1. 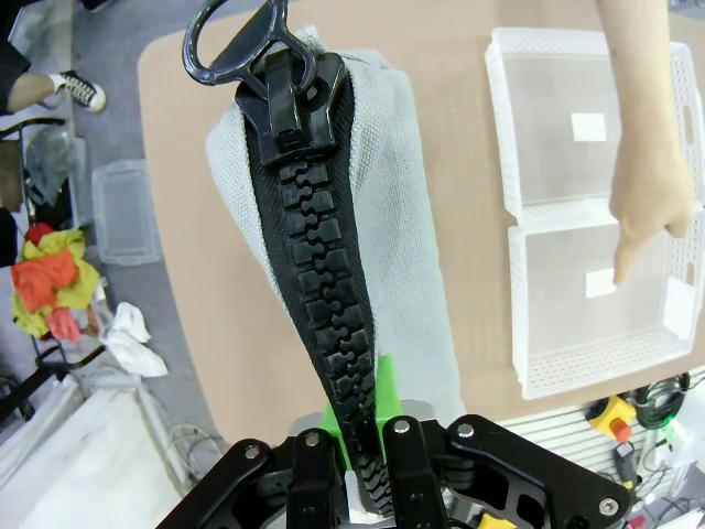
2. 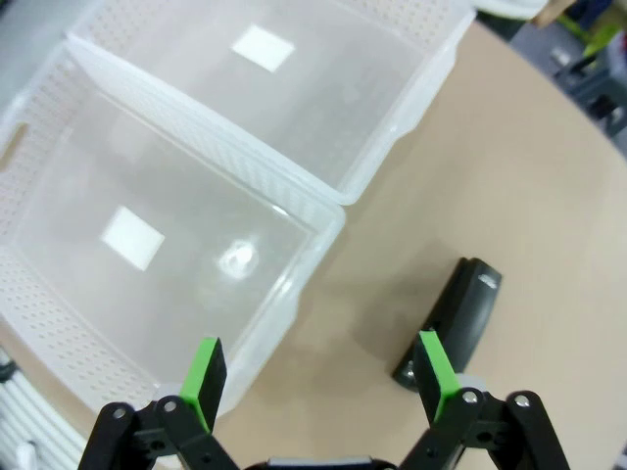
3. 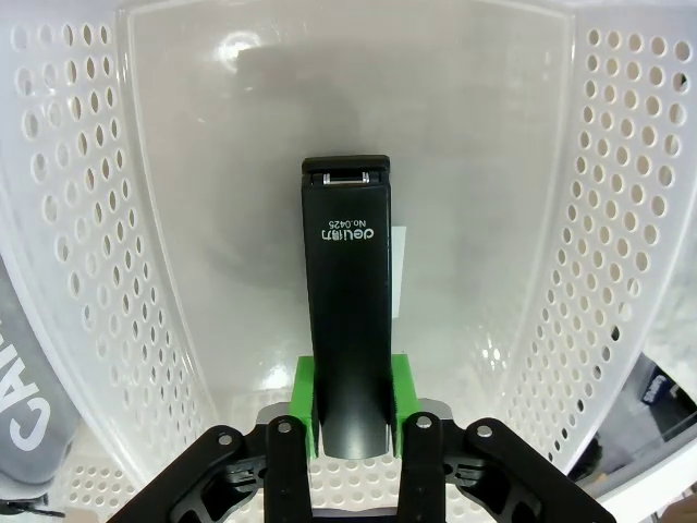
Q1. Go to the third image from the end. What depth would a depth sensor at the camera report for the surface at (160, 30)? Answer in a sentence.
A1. Relative to the camera, the surface at (160, 30) sits at a depth of 114.9 cm.

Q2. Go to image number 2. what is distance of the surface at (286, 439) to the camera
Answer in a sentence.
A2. The camera's distance to the surface at (286, 439) comes out to 27.0 cm.

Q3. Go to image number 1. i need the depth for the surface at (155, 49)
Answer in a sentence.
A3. Seen from the camera, the surface at (155, 49) lies at a depth of 41.2 cm.

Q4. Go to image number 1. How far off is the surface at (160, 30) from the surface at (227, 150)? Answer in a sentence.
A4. The real-world distance between the surface at (227, 150) and the surface at (160, 30) is approximately 149.1 cm.

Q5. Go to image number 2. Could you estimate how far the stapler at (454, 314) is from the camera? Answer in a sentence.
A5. Looking through the camera, the stapler at (454, 314) is about 24.3 cm away.

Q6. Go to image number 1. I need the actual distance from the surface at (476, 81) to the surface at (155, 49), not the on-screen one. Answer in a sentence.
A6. The surface at (476, 81) and the surface at (155, 49) are 40.1 cm apart.

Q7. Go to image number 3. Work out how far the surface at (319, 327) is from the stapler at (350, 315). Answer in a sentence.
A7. Taking depth into account, the surface at (319, 327) and the stapler at (350, 315) are 1.2 cm apart.

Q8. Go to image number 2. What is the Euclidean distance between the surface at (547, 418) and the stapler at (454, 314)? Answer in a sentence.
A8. The real-world distance between the surface at (547, 418) and the stapler at (454, 314) is approximately 15.6 cm.

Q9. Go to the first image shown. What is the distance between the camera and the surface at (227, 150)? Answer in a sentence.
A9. From the lens, the surface at (227, 150) is about 11.3 cm away.

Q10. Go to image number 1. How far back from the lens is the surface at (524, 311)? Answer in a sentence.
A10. The surface at (524, 311) has a depth from the camera of 41.8 cm.

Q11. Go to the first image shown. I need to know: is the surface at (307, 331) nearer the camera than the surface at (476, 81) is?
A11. yes

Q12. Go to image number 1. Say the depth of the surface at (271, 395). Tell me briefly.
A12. The depth of the surface at (271, 395) is 54.1 cm.

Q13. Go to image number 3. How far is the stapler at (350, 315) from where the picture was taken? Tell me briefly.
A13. The depth of the stapler at (350, 315) is 13.5 cm.

